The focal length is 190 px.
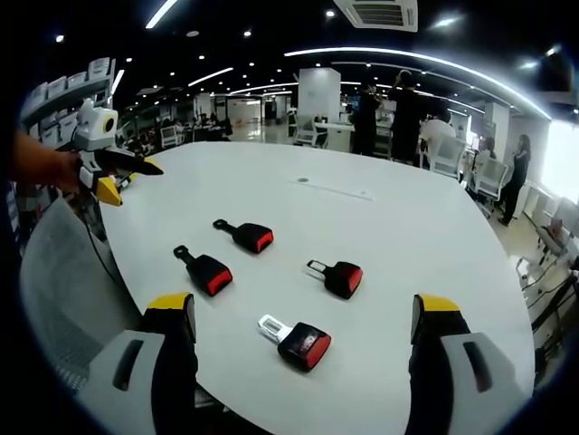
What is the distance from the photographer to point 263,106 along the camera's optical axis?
5.81 m

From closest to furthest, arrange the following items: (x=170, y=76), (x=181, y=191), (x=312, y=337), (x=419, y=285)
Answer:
(x=312, y=337), (x=419, y=285), (x=181, y=191), (x=170, y=76)

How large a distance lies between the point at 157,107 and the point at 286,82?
4.34 m

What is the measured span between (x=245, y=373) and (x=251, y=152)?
3.892 feet

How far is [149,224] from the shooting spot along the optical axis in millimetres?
426

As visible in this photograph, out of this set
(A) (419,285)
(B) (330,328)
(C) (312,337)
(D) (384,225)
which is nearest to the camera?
(C) (312,337)

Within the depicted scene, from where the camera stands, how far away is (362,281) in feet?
0.98

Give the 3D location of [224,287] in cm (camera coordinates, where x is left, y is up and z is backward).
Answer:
(11.5, -12.0, -28.0)

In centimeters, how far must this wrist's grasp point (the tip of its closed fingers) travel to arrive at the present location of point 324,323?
14.4

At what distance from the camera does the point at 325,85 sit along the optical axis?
13.490 feet

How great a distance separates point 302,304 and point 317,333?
0.254 ft

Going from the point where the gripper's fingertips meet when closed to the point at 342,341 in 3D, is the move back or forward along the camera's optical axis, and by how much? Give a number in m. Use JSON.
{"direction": "forward", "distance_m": 0.081}

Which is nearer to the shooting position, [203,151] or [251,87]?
[203,151]

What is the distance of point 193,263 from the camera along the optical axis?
0.28m

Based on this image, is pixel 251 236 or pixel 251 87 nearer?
pixel 251 236

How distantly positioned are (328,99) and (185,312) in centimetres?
518.1

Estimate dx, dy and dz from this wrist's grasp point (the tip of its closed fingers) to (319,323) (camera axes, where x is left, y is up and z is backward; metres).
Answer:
(-0.029, -0.090, -0.106)

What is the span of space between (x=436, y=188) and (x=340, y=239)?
2.315 ft

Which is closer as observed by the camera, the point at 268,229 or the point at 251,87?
the point at 268,229

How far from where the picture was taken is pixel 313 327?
19.5 centimetres

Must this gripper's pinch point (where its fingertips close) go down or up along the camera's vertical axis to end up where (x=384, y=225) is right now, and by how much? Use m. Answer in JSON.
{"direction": "up", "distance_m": 0.033}

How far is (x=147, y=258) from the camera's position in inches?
12.29

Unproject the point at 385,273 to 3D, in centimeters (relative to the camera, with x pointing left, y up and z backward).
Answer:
(-16.6, -10.9, -31.3)

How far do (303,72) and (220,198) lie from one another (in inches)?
204.91

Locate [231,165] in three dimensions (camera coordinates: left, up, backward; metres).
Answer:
(0.325, 0.245, -0.911)

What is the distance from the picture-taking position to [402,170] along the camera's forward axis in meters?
0.97

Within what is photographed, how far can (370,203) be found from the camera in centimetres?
56.8
